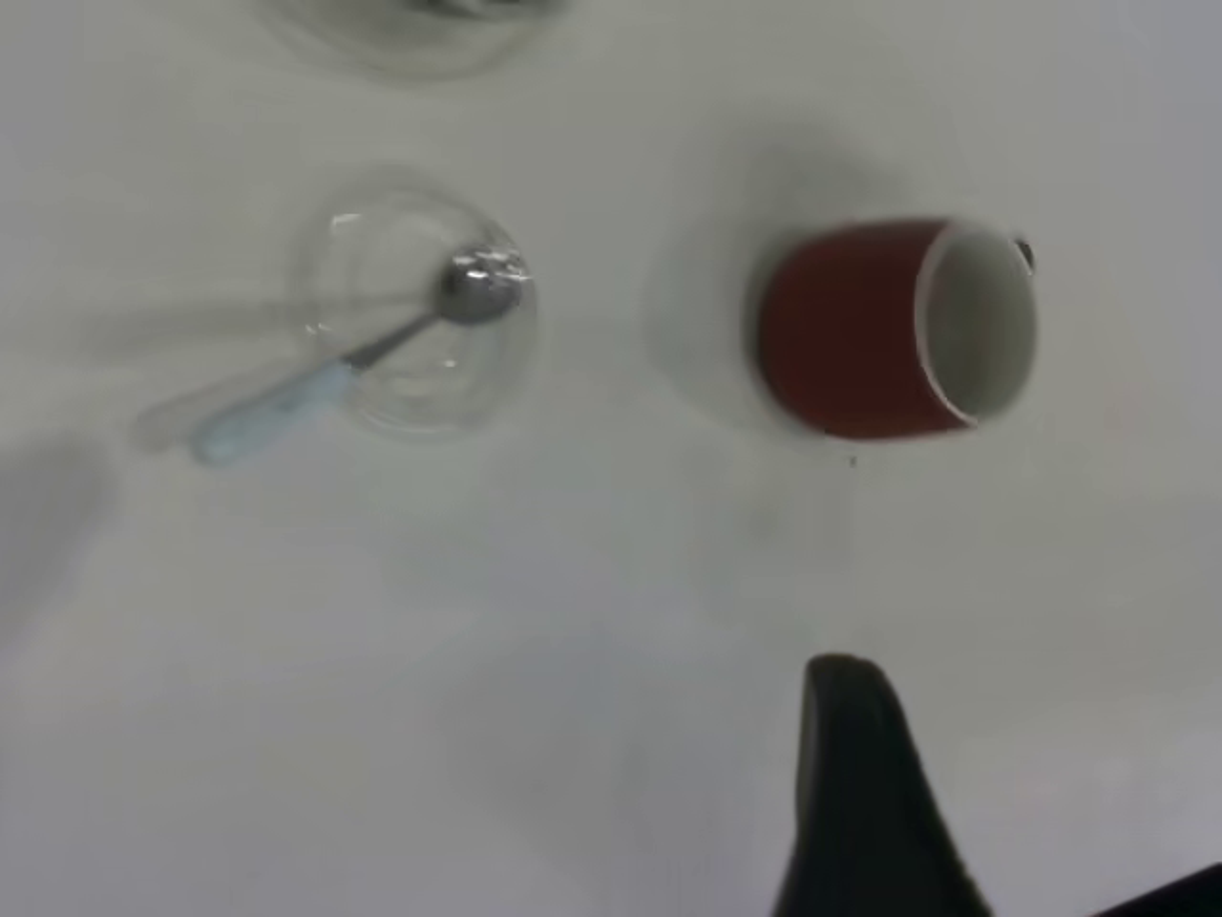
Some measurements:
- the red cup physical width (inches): 4.5
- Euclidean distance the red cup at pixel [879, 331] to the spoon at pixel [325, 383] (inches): 8.2
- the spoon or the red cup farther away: red cup
